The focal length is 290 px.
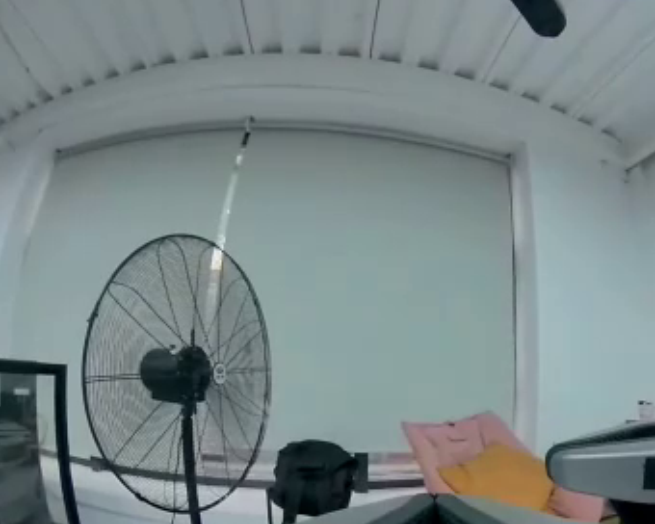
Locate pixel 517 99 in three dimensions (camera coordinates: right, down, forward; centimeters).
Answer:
(117.3, -122.5, 171.9)

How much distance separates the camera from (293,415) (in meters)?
1.42

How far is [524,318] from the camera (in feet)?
4.55

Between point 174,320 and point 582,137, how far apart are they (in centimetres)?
257.1

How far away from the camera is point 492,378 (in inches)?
53.53

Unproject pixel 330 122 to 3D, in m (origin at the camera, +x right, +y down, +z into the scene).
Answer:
(-0.017, -0.923, 2.005)

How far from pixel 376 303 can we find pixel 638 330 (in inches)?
69.51

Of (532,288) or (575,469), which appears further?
(532,288)

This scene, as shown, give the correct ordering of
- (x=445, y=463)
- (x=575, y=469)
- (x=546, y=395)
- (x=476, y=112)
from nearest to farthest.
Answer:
1. (x=575, y=469)
2. (x=445, y=463)
3. (x=546, y=395)
4. (x=476, y=112)

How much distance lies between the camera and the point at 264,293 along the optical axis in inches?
65.42

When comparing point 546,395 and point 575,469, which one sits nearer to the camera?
point 575,469

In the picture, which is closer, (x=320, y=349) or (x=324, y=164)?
(x=320, y=349)

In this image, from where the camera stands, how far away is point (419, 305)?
5.092 feet

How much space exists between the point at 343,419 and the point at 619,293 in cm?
191.3

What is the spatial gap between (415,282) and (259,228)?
0.94 metres

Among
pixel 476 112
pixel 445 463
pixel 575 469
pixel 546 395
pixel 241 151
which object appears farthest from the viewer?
pixel 241 151

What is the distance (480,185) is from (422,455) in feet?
5.58

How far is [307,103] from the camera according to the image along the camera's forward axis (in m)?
1.90

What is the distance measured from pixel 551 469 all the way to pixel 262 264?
1690 millimetres

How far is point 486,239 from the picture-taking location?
1662 mm

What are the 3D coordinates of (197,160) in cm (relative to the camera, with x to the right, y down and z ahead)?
(-86.0, -67.4, 202.3)

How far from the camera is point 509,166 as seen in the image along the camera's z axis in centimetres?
184.1

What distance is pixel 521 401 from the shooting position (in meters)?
1.24
